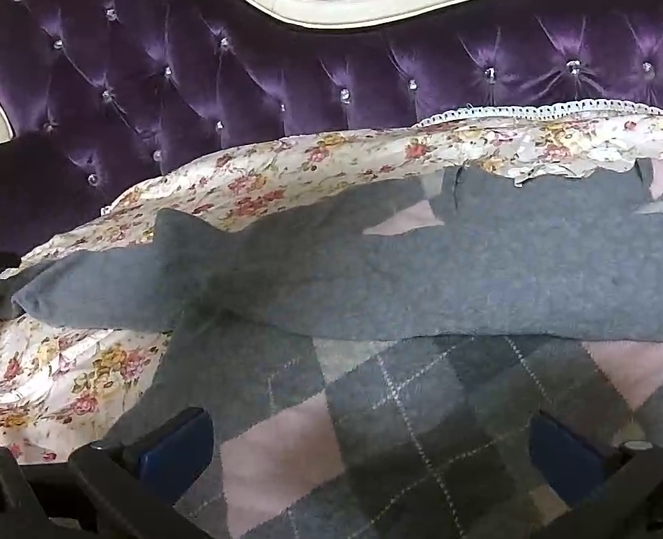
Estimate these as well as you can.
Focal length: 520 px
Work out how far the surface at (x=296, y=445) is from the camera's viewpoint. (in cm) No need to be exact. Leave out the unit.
21

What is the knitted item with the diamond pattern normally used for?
Wearing to keep warm

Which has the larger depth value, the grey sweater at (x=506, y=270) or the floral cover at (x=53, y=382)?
floral cover

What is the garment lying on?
It is lying on a pale fabric printed with flowers.

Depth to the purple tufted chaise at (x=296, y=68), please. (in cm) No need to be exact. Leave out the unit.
64

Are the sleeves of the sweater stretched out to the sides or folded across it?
At least one sleeve is folded across the front of the sweater.

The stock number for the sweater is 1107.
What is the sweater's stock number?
The sweater's stock number is 1107.

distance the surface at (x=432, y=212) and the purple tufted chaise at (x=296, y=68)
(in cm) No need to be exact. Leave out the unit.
37

